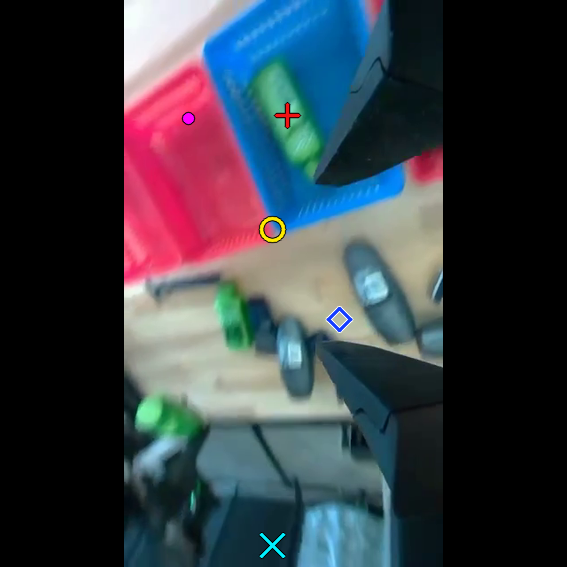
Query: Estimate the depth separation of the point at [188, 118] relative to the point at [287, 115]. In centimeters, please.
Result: 5.1 cm
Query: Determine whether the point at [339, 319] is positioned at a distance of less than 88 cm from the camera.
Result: yes
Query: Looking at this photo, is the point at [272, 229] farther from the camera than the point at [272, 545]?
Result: no
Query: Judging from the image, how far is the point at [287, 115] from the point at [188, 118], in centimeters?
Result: 11.6 cm
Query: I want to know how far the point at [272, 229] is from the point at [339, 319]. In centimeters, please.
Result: 15.2 cm
